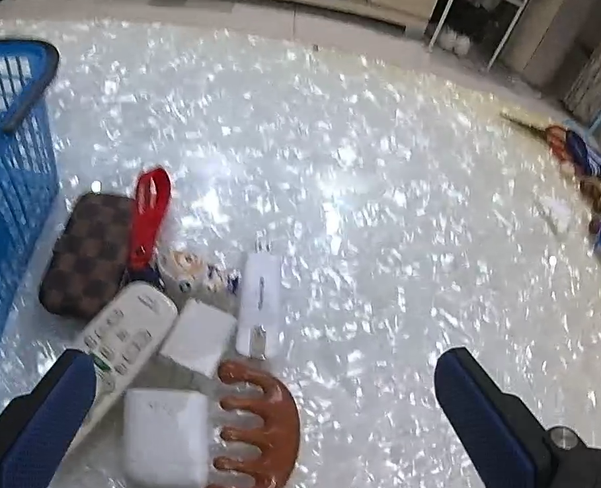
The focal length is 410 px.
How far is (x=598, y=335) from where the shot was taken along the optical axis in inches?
13.17

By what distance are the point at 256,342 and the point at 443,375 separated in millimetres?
168

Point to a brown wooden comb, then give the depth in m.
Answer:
(264,432), 0.228 m

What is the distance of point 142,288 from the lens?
24.7 cm

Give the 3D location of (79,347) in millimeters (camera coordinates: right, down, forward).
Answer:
(-134, 65, 216)

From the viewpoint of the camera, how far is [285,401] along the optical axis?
0.24 meters

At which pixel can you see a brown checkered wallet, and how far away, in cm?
[88,254], 25.6 cm

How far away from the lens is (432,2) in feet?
4.78

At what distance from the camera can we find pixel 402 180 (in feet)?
1.26

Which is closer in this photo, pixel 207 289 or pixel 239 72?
pixel 207 289

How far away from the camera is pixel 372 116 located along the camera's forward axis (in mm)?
431

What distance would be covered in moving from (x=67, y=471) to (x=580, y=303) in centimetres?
47.5

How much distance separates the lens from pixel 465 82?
59.57 inches

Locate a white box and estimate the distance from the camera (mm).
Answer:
[164,442], 196 mm

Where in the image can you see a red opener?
[151,214]

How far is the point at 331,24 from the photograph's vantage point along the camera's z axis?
1.50m

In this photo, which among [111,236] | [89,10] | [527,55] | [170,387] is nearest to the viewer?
[170,387]

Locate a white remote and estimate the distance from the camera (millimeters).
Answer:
[125,333], 226 millimeters

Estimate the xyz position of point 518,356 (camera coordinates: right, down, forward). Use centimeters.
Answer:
(19.0, 9.7, 30.6)

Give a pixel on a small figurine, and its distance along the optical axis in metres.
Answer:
(198,277), 0.259 metres

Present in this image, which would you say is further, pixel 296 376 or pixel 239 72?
pixel 239 72

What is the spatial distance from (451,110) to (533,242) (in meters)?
0.20

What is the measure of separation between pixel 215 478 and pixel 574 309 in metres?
0.37
